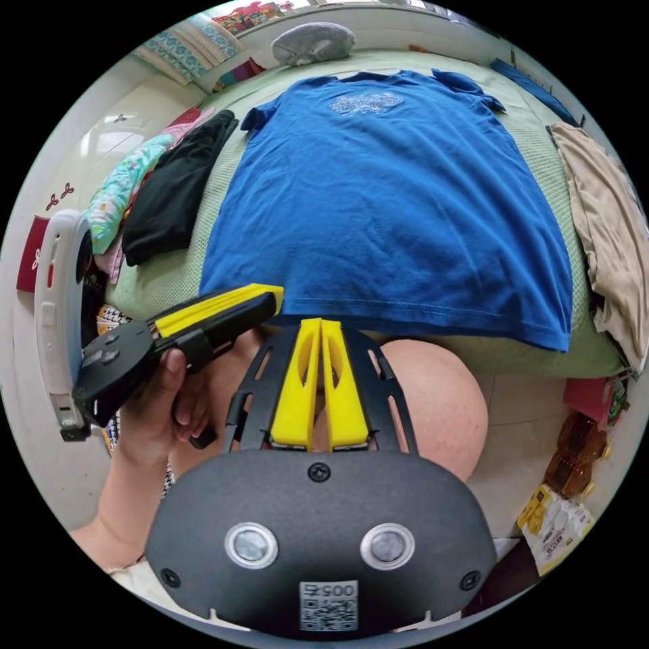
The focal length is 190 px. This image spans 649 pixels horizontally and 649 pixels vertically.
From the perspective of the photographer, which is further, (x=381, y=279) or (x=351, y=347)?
(x=381, y=279)

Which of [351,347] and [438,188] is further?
[438,188]

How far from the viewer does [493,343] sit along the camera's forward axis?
140 mm

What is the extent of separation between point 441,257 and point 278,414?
164 millimetres

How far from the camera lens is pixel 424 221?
5.49 inches

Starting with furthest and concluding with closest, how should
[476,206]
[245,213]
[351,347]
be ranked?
[245,213], [476,206], [351,347]

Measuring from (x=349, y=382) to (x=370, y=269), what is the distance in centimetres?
11.4

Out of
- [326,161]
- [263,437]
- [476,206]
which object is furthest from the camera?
[326,161]

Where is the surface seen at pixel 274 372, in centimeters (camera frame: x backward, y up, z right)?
(-8.1, -2.0, -2.3)

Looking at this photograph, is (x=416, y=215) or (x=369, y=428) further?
(x=416, y=215)

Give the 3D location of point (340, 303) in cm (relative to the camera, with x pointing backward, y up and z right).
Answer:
(-17.2, 2.3, 1.4)

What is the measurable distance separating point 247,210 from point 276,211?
0.053 meters

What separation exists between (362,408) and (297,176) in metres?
0.257

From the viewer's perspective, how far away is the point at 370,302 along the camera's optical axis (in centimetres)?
16.3

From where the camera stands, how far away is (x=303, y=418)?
0.065 meters

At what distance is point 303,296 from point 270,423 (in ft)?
0.450

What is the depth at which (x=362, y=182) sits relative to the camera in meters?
0.162

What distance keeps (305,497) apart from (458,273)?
174 mm

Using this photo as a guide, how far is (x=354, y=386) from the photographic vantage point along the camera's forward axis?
0.253ft

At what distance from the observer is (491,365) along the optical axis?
0.520 ft

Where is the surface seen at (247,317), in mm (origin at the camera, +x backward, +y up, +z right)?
(-125, 8, -54)

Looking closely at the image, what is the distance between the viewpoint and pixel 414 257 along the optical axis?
0.475 feet

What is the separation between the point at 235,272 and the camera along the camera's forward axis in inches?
8.32
